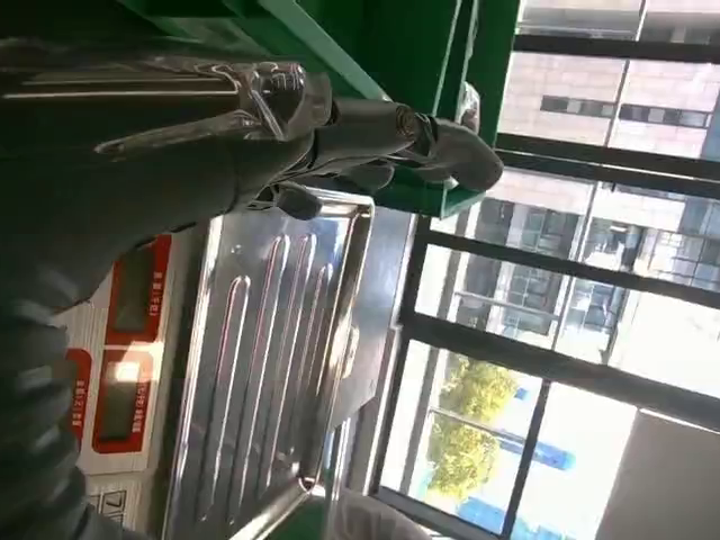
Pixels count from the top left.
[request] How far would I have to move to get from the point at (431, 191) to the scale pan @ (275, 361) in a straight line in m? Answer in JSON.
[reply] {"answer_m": 0.33}
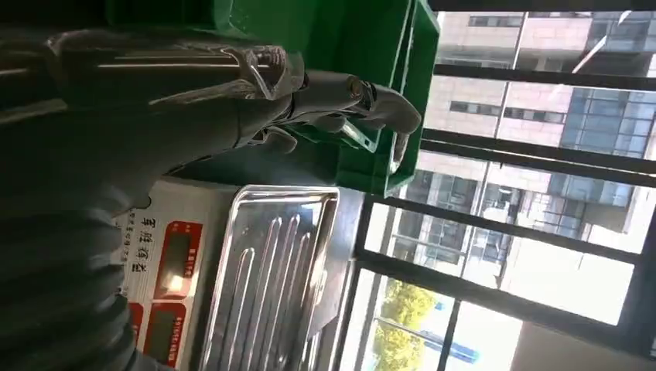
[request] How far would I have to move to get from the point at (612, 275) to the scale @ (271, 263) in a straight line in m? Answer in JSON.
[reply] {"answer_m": 2.60}
